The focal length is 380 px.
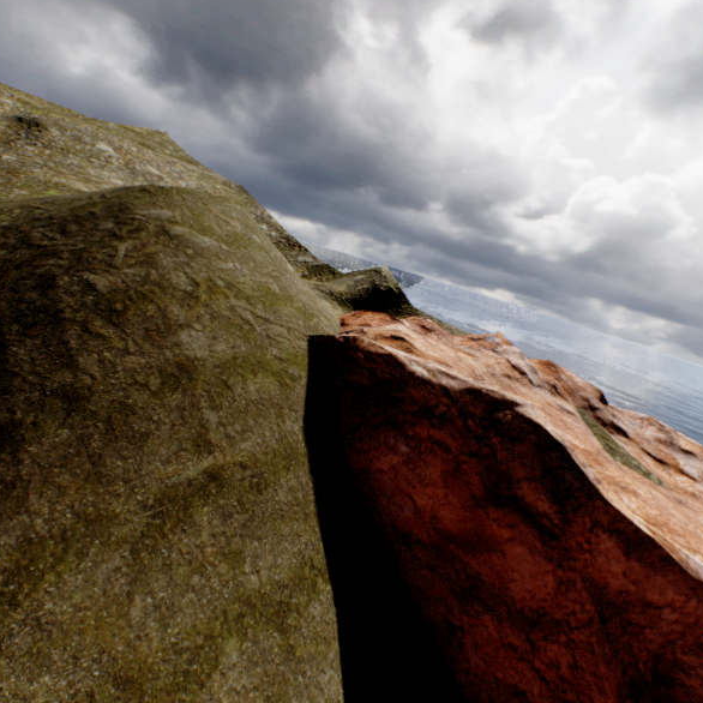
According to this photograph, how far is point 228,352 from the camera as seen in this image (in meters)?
14.5

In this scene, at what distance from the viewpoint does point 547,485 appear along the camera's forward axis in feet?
43.6

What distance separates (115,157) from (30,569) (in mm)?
42116

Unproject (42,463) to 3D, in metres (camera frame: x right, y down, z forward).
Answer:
(-7.99, 2.90, 10.02)

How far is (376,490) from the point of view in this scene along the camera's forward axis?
15.0m

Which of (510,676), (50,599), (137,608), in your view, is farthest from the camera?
(510,676)

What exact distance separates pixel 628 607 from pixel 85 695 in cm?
1481

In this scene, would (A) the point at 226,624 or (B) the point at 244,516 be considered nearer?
(A) the point at 226,624

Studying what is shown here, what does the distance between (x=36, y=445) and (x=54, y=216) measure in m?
10.8

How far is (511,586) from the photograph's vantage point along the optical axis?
13.0 metres

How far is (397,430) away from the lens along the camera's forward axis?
15.4 metres

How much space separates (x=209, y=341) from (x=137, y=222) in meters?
6.47

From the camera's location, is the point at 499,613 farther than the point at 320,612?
Yes

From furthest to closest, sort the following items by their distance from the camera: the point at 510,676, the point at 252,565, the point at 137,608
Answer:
the point at 510,676, the point at 252,565, the point at 137,608

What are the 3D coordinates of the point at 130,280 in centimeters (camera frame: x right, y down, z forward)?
(-807, -260, 1404)

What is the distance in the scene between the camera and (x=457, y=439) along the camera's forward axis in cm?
1482

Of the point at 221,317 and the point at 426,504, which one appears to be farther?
the point at 221,317

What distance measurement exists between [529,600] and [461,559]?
92.7 inches

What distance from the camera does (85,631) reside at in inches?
341

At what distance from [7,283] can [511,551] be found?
19.3 meters

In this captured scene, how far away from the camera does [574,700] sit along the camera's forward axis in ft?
37.4

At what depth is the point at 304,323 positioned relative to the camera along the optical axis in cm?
1852

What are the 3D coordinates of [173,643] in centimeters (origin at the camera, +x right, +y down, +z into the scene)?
(-428, 702, 932)
